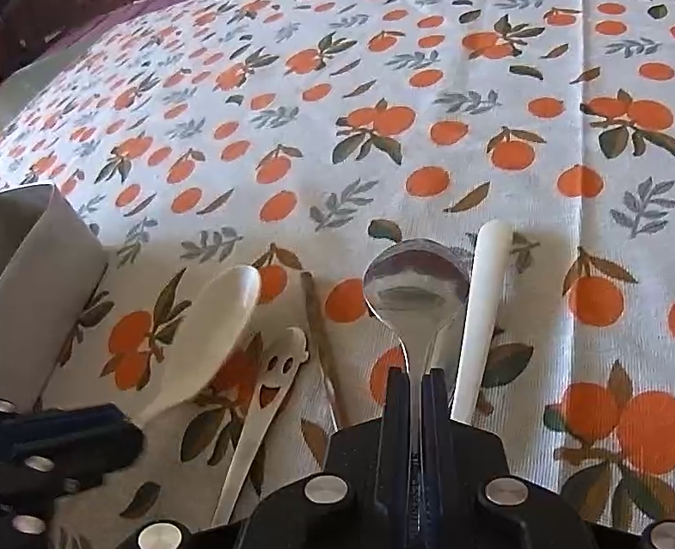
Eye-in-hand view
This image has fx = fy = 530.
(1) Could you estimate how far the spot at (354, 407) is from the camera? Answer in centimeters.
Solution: 17.9 cm.
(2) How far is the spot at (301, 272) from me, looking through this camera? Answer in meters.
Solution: 0.230 m.
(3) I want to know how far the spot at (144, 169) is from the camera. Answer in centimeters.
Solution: 35.1 cm.
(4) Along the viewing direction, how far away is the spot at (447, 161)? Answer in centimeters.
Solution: 24.6 cm.
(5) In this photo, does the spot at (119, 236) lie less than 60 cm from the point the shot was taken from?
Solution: Yes.
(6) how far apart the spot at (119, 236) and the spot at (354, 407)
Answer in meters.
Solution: 0.200 m.
